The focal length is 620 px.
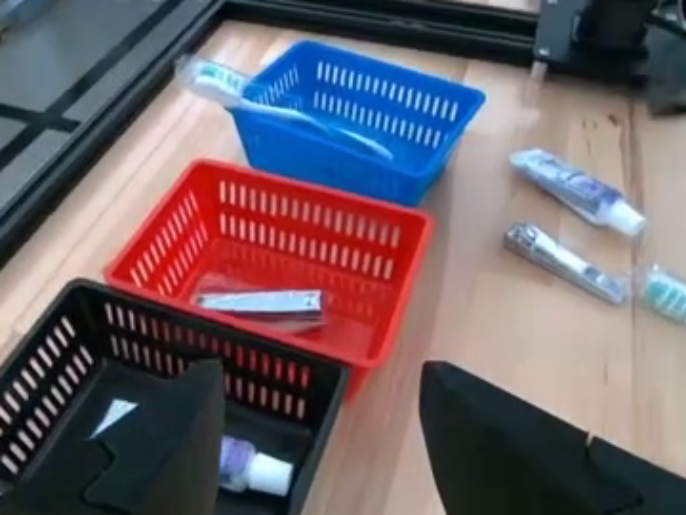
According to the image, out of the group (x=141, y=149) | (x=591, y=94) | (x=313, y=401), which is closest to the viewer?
(x=313, y=401)

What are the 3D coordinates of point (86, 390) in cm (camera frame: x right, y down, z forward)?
(-13.9, 7.2, 31.9)

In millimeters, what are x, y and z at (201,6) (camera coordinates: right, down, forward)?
(-142, -248, 609)

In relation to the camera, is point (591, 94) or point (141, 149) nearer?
point (141, 149)

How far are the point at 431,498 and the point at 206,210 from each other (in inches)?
8.51

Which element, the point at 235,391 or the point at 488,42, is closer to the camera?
the point at 235,391

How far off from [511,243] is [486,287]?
40 mm

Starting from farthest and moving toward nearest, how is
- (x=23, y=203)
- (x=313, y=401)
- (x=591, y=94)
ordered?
(x=591, y=94), (x=23, y=203), (x=313, y=401)

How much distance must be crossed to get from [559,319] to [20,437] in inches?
12.12

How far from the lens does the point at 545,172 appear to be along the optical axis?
1.516 ft

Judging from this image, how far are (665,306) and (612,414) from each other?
89 millimetres

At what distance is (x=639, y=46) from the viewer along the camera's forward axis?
56.6cm

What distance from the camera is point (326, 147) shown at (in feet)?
1.320

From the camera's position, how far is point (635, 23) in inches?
21.62

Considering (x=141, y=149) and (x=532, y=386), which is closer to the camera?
(x=532, y=386)

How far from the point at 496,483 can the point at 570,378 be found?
30.0 centimetres

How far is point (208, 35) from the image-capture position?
0.602 meters

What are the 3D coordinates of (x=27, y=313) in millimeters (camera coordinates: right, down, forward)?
(-193, 34, 356)

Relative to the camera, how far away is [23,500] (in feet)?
0.186

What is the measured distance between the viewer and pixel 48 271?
0.380m

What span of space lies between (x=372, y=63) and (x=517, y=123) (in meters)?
0.134

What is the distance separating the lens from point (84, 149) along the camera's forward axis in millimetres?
444

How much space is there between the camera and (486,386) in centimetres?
9.5
